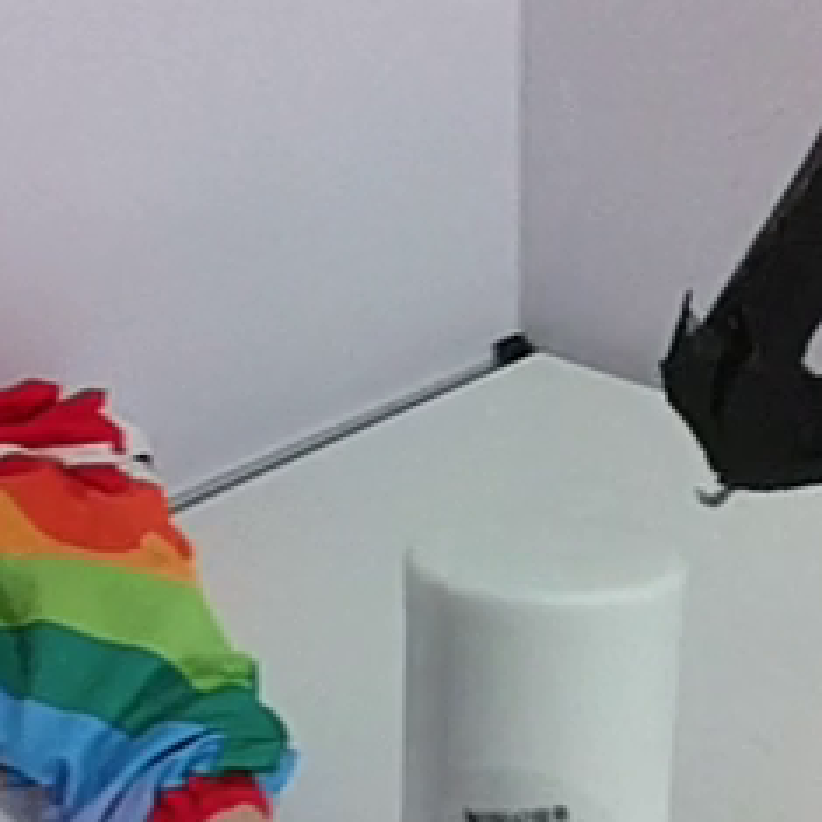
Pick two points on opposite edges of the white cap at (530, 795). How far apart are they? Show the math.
Physical size ≈ 1.5 cm
Edges: (406, 793), (665, 798)
Size in pixels = √((665 - 406)² + (798 - 793)²) = 259 px
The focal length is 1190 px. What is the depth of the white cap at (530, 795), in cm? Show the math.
Distance from the camera = focal length · physical size / size in pixels = 1190 · 1.5 / 259 = 6.9 cm
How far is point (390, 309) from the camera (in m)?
0.872
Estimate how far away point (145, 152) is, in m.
0.668
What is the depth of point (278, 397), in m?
0.812
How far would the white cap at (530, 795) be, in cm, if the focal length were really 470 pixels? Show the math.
Distance from the camera = focal length · physical size / size in pixels = 470 · 1.5 / 259 = 2.7 cm
